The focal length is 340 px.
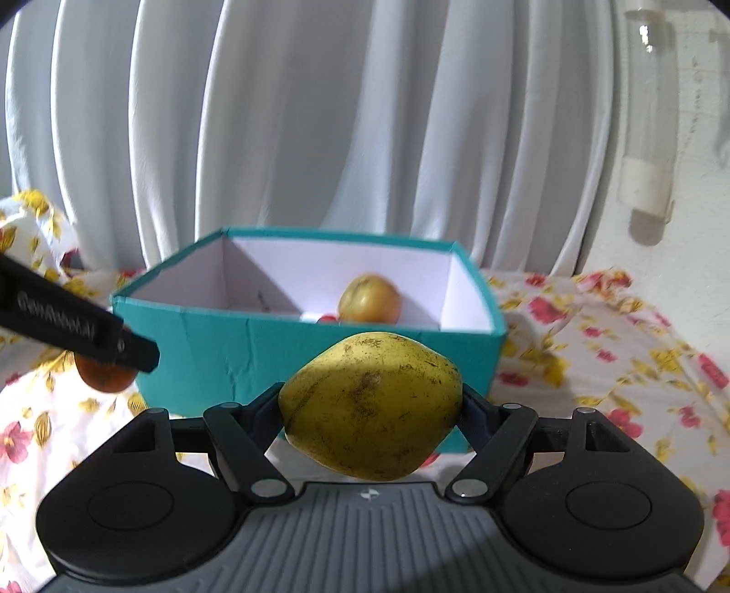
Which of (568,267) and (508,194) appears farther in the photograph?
(568,267)

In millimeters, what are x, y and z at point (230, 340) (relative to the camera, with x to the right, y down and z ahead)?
(-88, 21, 204)

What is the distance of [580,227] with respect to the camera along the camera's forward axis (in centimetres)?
57.0

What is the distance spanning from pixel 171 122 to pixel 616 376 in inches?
27.48

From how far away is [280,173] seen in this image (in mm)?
471

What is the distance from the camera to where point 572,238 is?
0.586 m

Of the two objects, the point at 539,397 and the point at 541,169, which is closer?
the point at 539,397

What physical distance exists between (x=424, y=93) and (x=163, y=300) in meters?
0.455

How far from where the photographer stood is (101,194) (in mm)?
434

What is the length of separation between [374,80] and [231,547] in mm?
535

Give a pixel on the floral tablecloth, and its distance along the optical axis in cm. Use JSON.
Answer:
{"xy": [593, 365], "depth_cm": 35.3}

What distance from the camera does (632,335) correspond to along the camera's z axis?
0.418 m

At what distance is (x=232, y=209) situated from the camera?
47.6 centimetres

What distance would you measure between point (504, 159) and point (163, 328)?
1.747ft

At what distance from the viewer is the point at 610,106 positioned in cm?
42.9

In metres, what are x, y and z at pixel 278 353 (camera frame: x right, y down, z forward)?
(-0.056, 0.028, 0.205)

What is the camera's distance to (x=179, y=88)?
14.44 inches

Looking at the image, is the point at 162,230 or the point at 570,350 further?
the point at 162,230

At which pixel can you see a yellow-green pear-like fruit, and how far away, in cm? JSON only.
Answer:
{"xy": [371, 405], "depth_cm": 10.0}
